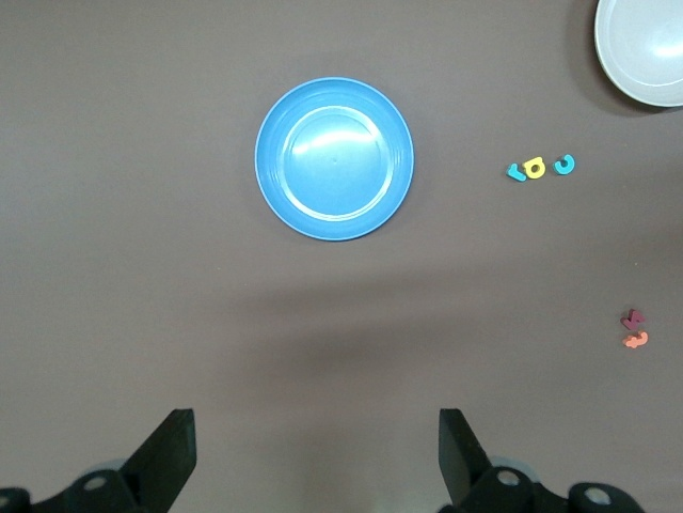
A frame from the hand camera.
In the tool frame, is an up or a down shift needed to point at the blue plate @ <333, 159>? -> Up.
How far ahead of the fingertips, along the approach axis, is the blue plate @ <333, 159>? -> About 383 mm.
